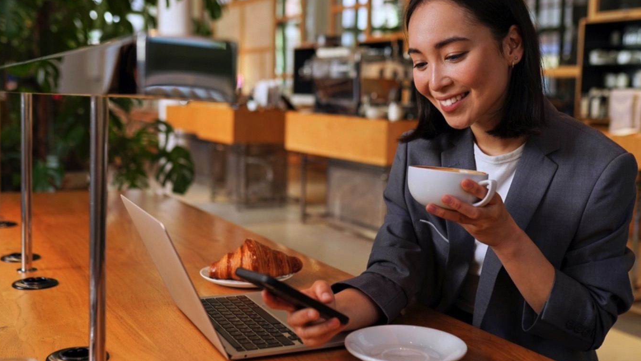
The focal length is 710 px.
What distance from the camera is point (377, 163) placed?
5028mm

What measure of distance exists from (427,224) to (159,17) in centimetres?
719

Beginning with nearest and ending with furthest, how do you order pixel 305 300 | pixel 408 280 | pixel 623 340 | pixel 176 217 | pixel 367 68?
pixel 305 300 < pixel 408 280 < pixel 176 217 < pixel 623 340 < pixel 367 68

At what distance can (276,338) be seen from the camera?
92 centimetres

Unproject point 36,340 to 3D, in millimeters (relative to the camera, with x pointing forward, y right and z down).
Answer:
(924, -365, 205)

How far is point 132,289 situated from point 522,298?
65 centimetres

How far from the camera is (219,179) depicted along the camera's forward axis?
25.7 ft

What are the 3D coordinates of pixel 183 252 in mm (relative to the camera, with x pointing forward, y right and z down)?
(1437, -275, 145)

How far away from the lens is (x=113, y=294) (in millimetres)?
1140

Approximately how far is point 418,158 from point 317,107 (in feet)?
15.6

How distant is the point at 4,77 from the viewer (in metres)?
1.28

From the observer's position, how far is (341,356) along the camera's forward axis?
0.87 m

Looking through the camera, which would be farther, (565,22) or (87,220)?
(565,22)

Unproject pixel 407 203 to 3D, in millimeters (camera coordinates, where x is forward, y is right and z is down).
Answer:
(1289, 159, 41)

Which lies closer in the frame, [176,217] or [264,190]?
[176,217]

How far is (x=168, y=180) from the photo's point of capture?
4.20 m

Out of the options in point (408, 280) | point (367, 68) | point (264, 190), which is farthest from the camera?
point (264, 190)

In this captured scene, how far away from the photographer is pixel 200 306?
2.71ft

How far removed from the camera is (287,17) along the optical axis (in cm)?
1106

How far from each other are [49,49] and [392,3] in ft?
20.6

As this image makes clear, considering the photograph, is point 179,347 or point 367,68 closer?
point 179,347

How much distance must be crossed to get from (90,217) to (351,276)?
611mm

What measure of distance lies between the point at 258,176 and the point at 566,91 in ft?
10.5
